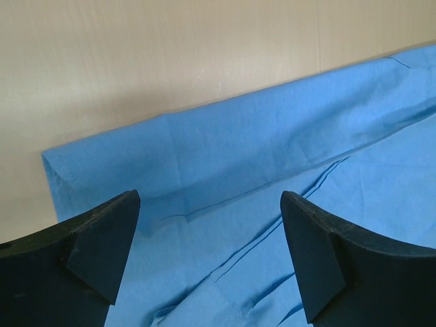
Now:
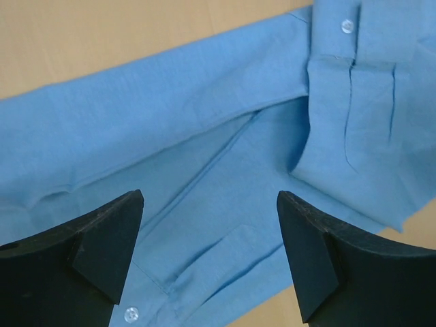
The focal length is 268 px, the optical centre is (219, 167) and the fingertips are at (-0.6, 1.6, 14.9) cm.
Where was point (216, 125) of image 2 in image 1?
[326, 164]
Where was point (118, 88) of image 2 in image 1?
[231, 121]
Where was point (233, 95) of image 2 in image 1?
[341, 134]
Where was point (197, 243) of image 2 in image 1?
[277, 273]
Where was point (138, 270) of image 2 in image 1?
[221, 294]
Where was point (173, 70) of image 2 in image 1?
[283, 106]
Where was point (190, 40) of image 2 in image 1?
[300, 76]
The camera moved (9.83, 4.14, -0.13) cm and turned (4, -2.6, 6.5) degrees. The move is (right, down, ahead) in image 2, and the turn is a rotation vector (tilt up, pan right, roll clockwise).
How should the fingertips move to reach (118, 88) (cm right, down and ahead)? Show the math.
Same point in image 1: (231, 121)
Lens distortion: small
Without the rotation = (231, 121) rotated by (-4, 2.6, -6.5) degrees = (239, 138)
Parallax in x = 239 - 118 = 121 px
Pixels from centre = 239 - 219 = 20 px
Depth = (focal length * move right - pixels from centre * move ahead) / parallax = (268 * 9.83 - 20 * (-0.13)) / 121 = (2634.44 - (-2.6)) / 121 = 2637.04 / 121 = 21.8 cm
Right of the camera: about -8.3 cm
Down from the camera: about -6.5 cm
Offset = (right, down, depth) - fingertips = (-8.3, -6.5, 21.8) - (-0.6, 1.6, 14.9) = (-7.7, -8.1, 6.9) cm
Between the fingers? no
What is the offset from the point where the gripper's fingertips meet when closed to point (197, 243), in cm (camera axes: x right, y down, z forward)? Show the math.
Same point in image 1: (277, 273)
Lens distortion: small
Without the rotation = (277, 273) rotated by (-4, 2.6, -6.5) degrees = (305, 288)
Parallax in x = 305 - 197 = 108 px
Pixels from centre = 305 - 219 = 86 px
Depth = (focal length * move right - pixels from centre * move ahead) / parallax = (268 * 9.83 - 86 * (-0.13)) / 108 = (2634.44 - (-11.18)) / 108 = 2645.62 / 108 = 24.5 cm
Right of the camera = (x - centre x) * depth / focal length = (197 - 219) * 24.5 / 268 = -2.0 cm
Down from the camera = (y - centre y) * depth / focal length = (243 - 167) * 24.5 / 268 = 6.9 cm
Offset = (right, down, depth) - fingertips = (-2.0, 6.9, 24.5) - (-0.6, 1.6, 14.9) = (-1.4, 5.3, 9.6) cm
Between the fingers? no
